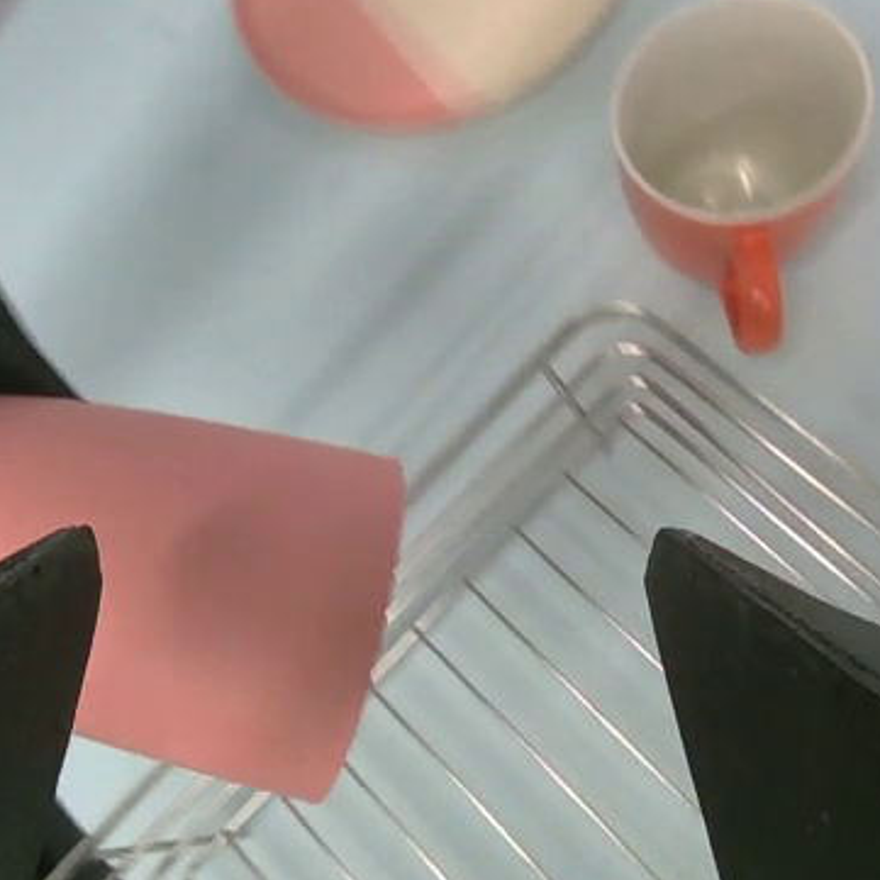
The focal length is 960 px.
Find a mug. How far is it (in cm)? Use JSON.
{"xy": [744, 96], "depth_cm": 35.7}
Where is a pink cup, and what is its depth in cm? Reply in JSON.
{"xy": [247, 544], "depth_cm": 18.4}
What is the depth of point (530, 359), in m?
0.422
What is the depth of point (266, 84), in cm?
49.1
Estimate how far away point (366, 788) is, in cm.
40.7
